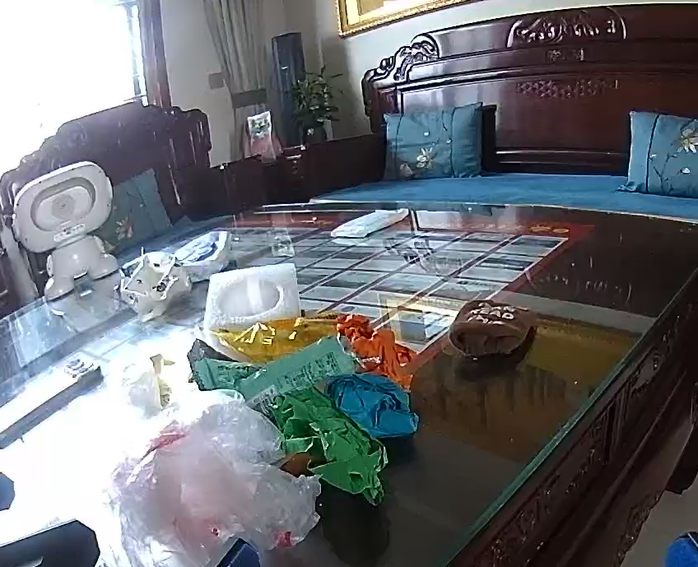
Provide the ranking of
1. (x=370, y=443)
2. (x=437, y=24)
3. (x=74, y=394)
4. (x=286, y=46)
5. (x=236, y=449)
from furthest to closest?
(x=286, y=46), (x=437, y=24), (x=74, y=394), (x=370, y=443), (x=236, y=449)

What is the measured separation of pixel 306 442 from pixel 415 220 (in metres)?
0.749

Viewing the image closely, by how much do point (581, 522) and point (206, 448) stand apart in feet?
1.057

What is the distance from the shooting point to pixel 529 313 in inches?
16.56

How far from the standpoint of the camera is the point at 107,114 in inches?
86.24

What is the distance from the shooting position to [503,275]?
57.1 centimetres

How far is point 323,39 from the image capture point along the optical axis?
2.665m

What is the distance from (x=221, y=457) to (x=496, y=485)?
14.6cm

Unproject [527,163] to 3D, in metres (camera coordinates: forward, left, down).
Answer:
(1.931, -0.691, -0.511)

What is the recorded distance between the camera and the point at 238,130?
2759 millimetres

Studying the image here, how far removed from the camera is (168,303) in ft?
2.261

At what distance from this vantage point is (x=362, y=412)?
0.964 ft

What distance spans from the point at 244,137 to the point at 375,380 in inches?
99.25

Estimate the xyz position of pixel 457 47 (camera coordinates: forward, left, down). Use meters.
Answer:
(2.035, -0.411, -1.063)

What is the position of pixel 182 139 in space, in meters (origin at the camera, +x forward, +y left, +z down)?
(2.441, 0.869, -0.761)

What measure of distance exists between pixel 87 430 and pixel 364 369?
0.286 meters

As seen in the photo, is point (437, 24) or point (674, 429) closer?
point (674, 429)

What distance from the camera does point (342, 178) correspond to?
2232mm

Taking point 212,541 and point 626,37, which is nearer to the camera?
point 212,541

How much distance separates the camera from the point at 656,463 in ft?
1.522

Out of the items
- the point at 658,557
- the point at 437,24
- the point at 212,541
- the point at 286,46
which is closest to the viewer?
the point at 212,541

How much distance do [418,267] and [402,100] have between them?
1915 mm

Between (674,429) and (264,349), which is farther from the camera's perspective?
(674,429)
